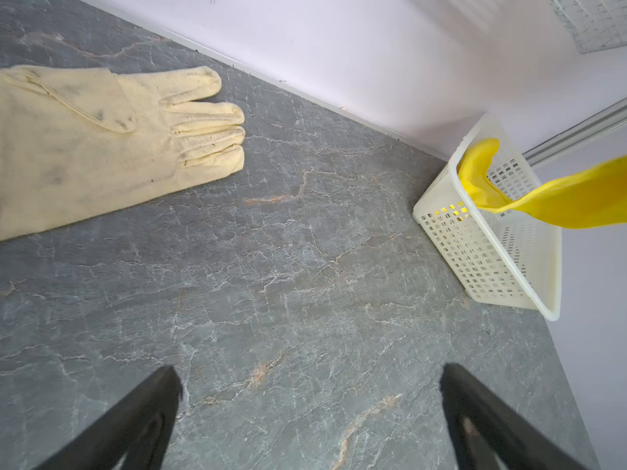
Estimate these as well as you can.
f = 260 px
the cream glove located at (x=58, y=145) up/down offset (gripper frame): Up: 4.8 cm.
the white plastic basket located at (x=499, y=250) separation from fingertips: 37.5 cm.
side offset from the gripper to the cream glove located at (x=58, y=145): Left: 20.7 cm.
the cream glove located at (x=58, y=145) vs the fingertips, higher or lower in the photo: Higher.
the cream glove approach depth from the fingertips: 16.8 cm.
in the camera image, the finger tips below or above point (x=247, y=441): Above.
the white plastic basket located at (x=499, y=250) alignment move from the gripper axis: Right: 26.8 cm, then down: 9.5 cm.
